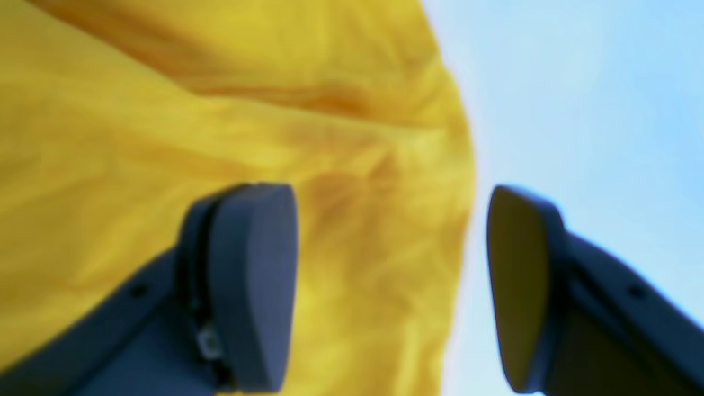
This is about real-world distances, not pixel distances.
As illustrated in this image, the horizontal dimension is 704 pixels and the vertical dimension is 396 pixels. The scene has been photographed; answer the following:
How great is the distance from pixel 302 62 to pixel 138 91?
0.064 metres

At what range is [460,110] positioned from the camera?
0.206 meters

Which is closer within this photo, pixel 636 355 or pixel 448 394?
pixel 636 355

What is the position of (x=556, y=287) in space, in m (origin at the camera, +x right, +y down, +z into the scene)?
(0.034, 0.015, 0.080)

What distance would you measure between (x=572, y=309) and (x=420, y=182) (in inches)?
4.98

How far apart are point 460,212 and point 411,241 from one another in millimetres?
24

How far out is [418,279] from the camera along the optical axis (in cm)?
20.1

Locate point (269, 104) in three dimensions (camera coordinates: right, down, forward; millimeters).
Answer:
(-33, -37, 207)

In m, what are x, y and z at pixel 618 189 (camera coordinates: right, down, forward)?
(0.114, -0.004, 0.203)

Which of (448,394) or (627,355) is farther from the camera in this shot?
(448,394)

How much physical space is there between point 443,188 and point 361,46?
6.7 centimetres

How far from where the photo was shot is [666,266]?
7.90 inches

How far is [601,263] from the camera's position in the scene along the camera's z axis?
79 mm

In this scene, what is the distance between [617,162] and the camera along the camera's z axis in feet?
0.668

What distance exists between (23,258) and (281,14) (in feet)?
0.461

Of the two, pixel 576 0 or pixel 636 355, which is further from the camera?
pixel 576 0

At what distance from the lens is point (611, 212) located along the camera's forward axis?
7.98 inches

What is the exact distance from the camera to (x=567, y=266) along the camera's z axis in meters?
0.080

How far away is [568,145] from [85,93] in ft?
0.637

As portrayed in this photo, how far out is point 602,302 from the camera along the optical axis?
0.072 m

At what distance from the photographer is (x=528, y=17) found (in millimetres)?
208
